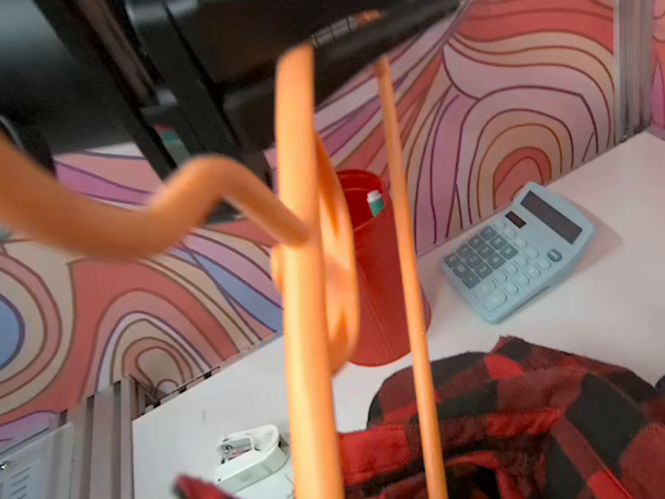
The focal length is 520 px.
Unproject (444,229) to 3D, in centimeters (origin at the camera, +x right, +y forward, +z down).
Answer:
(15.3, 69.8, -2.6)

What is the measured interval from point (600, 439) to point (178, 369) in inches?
22.64

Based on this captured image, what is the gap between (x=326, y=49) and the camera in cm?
16.5

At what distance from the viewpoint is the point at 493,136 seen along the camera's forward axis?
0.654 meters

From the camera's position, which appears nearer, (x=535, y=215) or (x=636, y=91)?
(x=535, y=215)

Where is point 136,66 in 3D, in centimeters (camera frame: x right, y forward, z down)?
(-5.0, 16.3, -4.5)

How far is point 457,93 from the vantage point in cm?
61.9

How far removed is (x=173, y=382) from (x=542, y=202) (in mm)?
482

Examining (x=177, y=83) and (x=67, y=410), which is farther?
(x=67, y=410)

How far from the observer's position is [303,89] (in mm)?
151

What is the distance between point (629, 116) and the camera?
26.30 inches

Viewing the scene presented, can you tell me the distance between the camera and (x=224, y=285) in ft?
2.140

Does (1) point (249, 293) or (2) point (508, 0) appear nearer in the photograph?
(2) point (508, 0)

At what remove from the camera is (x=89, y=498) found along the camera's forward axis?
556mm

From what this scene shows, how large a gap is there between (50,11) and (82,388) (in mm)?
587

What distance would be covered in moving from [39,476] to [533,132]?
2.164ft

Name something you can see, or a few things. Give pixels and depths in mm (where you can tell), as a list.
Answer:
- red cup (375, 272)
- calculator (516, 252): 539 mm

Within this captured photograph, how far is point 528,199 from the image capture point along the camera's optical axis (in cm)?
57.3
